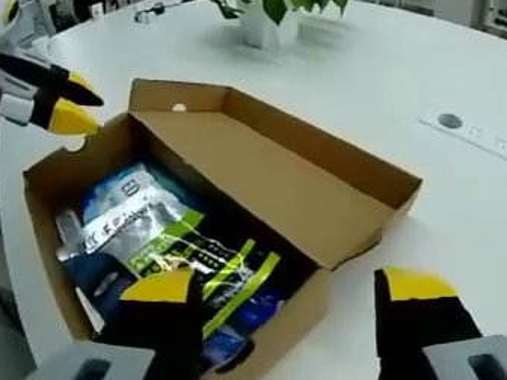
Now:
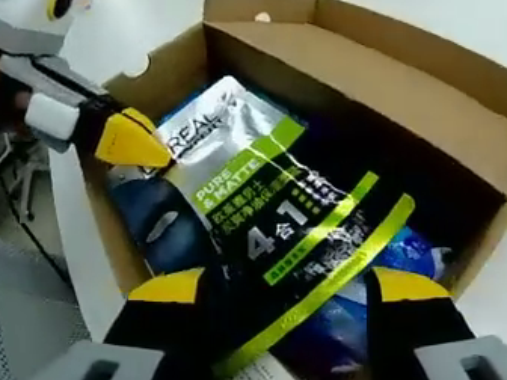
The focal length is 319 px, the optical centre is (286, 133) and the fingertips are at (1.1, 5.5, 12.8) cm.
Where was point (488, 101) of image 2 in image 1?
[357, 184]
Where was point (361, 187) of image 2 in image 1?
[246, 247]
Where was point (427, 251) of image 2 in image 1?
[275, 302]
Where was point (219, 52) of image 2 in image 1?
[142, 135]
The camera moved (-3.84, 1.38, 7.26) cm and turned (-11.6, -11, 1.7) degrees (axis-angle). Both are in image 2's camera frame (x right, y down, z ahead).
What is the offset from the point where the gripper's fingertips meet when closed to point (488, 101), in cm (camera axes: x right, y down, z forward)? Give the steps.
Match in image 1: (357, 184)
Lens distortion: too large to triangulate
Depth by eye ≈ 23.8 cm
Right of the camera ≈ 17.6 cm
Down from the camera ≈ -2.7 cm
From the fingertips = (right, down, depth) − fingertips = (17.6, -2.7, 23.8) − (1.1, 5.5, 12.8) = (16.5, -8.2, 11.0) cm
Is that point where the fingertips would close? no
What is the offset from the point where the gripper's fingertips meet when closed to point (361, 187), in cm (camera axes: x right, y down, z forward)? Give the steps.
Match in image 1: (246, 247)
Lens distortion: too large to triangulate
Depth by eye ≈ 15.8 cm
Right of the camera ≈ 3.8 cm
Down from the camera ≈ 2.8 cm
From the fingertips = (right, down, depth) − fingertips = (3.8, 2.8, 15.8) − (1.1, 5.5, 12.8) = (2.7, -2.7, 3.0) cm
Is that point where the fingertips would close? no
